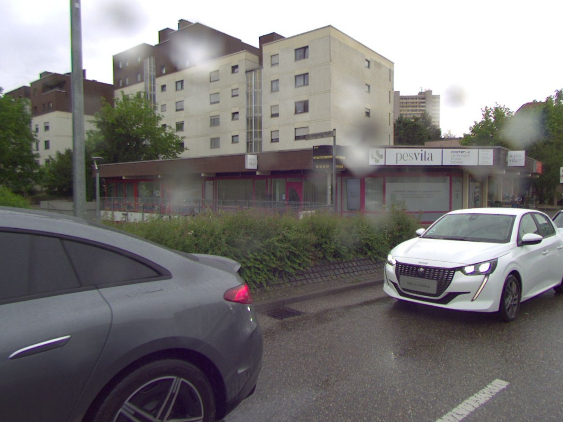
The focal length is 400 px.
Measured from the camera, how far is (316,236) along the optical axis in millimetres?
7677

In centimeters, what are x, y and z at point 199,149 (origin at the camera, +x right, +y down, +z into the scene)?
(-1073, -778, 5287)

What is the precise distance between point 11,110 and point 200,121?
21534 mm

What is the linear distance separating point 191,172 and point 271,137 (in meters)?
16.9

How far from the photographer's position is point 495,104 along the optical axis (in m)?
44.5

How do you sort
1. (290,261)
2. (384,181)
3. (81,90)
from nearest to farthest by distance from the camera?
(81,90)
(290,261)
(384,181)

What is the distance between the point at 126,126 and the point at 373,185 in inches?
1117

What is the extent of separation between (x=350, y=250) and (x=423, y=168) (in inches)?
592

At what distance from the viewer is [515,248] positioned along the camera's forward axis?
5.43 m

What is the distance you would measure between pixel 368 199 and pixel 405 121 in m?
50.1

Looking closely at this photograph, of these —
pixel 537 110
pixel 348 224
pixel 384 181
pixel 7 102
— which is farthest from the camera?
pixel 537 110

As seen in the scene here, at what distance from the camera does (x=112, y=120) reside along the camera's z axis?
37965 millimetres

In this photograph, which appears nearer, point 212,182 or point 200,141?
point 212,182

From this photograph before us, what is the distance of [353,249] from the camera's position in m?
8.26

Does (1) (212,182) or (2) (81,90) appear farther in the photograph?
(1) (212,182)

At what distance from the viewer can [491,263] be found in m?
5.13

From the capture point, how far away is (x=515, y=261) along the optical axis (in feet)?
17.1

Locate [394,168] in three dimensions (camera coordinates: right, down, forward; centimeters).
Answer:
(604, -217, 2152)

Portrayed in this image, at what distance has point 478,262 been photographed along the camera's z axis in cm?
513

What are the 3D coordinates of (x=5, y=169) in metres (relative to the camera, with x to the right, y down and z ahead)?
(-30.51, -4.39, 44.64)

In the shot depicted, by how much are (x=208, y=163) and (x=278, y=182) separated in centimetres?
508

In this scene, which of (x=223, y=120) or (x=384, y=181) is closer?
(x=384, y=181)

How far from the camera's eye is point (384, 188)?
70.8 feet
